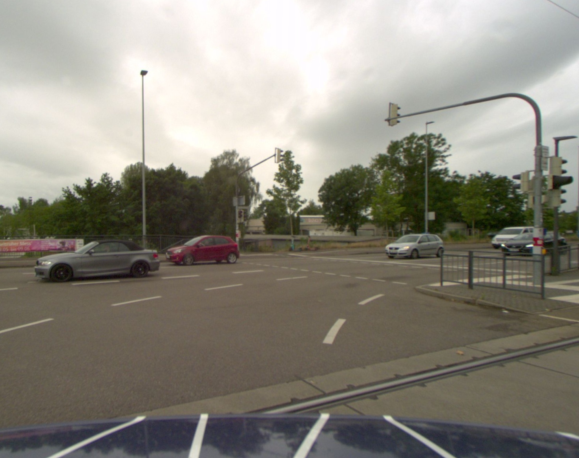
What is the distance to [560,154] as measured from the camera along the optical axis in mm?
14310

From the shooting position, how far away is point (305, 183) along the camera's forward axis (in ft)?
101

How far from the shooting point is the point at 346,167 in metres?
69.0

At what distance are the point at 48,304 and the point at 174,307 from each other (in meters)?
3.09

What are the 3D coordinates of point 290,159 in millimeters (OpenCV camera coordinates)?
(-239, -5798, 30888)

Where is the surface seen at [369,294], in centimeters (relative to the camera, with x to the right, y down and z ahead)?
(197, 176, 1027)

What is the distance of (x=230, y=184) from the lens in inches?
2255

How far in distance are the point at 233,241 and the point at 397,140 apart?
1899 inches

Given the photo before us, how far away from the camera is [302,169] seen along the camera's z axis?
31.5 meters

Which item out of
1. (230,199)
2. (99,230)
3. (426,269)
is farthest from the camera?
(230,199)

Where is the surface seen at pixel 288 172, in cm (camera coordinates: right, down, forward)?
(-41, -472, 3074)

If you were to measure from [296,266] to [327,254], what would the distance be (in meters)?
9.47

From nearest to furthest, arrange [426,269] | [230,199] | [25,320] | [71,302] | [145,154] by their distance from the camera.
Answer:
[25,320] → [71,302] → [426,269] → [145,154] → [230,199]

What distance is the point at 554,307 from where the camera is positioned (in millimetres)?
9143

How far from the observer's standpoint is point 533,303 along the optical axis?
938 cm

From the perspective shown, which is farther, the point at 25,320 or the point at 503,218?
the point at 503,218

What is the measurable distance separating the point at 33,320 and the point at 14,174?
1856cm

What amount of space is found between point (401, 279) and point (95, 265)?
10.7 meters

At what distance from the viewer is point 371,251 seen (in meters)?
30.3

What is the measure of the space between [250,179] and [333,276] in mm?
46280

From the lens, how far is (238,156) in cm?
5822

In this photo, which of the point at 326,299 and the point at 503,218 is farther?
the point at 503,218

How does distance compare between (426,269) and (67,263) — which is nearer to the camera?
(67,263)
